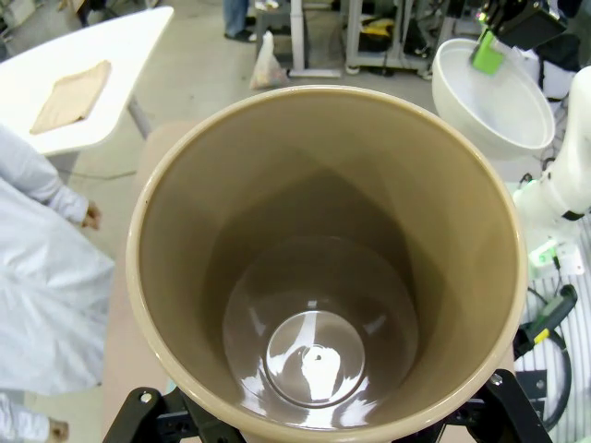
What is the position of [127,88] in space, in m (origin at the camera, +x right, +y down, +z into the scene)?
(-0.421, -0.370, 0.681)

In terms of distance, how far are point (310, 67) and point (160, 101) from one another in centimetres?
98.0

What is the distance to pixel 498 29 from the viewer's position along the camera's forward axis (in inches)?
7.47

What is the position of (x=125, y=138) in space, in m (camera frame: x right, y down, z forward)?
(-1.025, -0.590, 1.705)

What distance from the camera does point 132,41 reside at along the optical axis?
77.8cm

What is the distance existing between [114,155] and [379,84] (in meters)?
1.62

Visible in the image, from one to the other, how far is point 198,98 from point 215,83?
16.5cm

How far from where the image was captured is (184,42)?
7.149ft

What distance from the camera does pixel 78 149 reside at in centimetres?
61.5

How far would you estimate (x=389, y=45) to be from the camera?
178.5 cm

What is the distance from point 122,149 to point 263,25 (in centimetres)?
109.5

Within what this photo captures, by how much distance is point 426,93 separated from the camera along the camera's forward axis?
1.84m

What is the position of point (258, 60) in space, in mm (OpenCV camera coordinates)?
(-249, -1044, 1742)

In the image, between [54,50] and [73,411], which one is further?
[73,411]

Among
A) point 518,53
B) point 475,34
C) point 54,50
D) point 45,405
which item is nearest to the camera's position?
point 54,50

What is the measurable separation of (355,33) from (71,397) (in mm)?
2371

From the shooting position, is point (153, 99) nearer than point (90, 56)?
No

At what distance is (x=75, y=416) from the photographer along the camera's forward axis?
108.5 centimetres

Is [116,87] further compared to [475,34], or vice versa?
[475,34]

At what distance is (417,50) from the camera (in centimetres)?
181.0

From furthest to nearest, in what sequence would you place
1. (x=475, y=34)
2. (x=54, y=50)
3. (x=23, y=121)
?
(x=475, y=34)
(x=54, y=50)
(x=23, y=121)

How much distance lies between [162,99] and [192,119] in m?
0.33

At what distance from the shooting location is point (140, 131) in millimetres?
911
